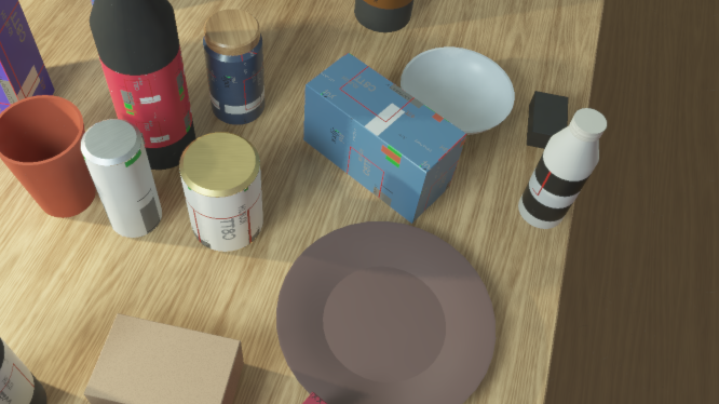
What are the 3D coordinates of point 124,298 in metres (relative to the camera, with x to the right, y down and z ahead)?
(-0.228, 0.094, 0.679)

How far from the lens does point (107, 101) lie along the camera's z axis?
809 mm

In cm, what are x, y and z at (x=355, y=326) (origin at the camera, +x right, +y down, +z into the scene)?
(-0.4, 12.0, 68.0)

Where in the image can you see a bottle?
[138,43]

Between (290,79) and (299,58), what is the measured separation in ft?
0.119

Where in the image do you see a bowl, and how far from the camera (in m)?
(460, 88), 0.861 m

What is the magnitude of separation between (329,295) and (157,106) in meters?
0.251

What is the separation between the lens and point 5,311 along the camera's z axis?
26.02 inches

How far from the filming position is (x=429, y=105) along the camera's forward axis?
0.842 m

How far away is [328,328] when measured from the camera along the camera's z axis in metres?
0.677

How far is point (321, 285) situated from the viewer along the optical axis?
696 millimetres

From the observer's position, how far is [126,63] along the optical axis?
2.047 feet

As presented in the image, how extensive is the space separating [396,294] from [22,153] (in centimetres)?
39.9

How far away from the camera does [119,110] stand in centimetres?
69.4

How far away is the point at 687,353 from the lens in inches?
63.96
